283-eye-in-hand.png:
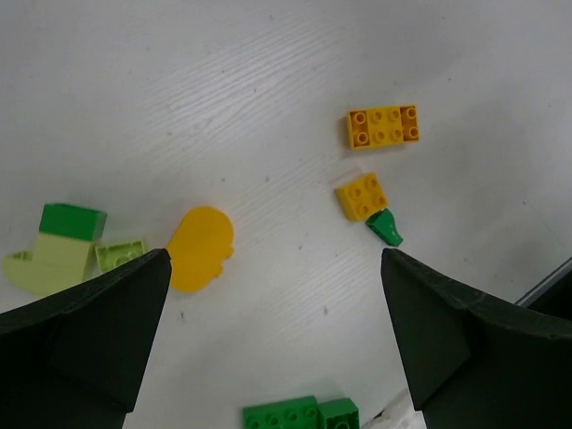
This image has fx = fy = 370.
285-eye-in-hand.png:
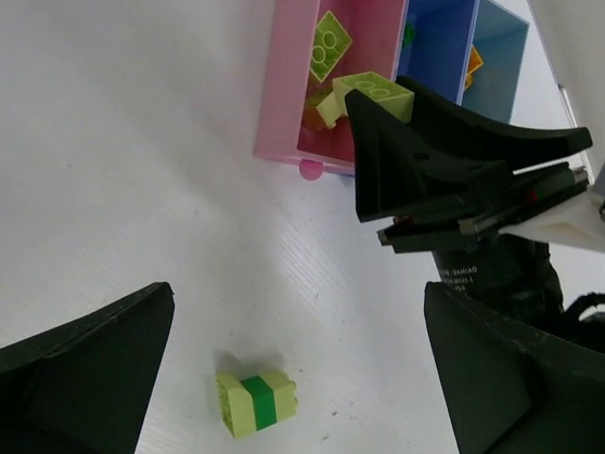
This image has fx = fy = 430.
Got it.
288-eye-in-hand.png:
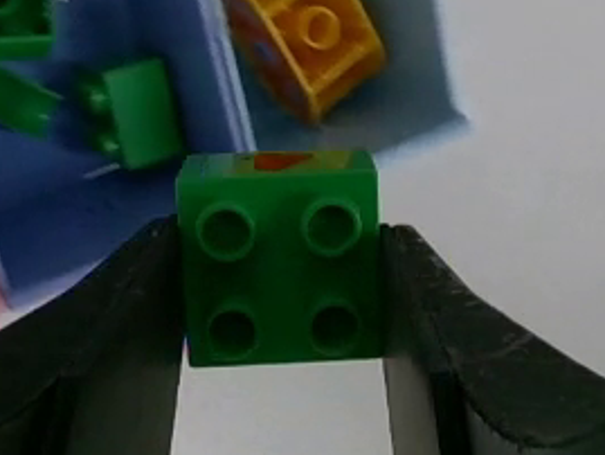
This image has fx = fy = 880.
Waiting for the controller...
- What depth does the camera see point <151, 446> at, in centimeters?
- around 12.0 centimetres
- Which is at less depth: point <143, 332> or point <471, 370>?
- point <471, 370>
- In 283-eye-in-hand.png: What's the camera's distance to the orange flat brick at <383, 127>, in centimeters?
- around 30.1 centimetres
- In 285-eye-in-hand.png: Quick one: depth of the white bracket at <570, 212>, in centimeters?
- around 16.9 centimetres
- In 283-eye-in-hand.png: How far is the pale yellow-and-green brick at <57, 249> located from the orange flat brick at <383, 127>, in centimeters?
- around 25.6 centimetres
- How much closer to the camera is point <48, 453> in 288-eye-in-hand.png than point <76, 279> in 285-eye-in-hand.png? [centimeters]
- 21.8 centimetres
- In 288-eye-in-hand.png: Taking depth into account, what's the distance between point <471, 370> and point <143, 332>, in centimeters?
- around 4.6 centimetres
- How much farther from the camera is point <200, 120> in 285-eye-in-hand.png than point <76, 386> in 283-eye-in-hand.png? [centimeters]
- 23.7 centimetres
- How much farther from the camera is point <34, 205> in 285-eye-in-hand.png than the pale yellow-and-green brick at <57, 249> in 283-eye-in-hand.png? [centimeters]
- 4.6 centimetres
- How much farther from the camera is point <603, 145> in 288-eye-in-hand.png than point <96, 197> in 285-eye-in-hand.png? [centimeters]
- 11.8 centimetres
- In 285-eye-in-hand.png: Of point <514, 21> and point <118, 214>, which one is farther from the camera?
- point <514, 21>
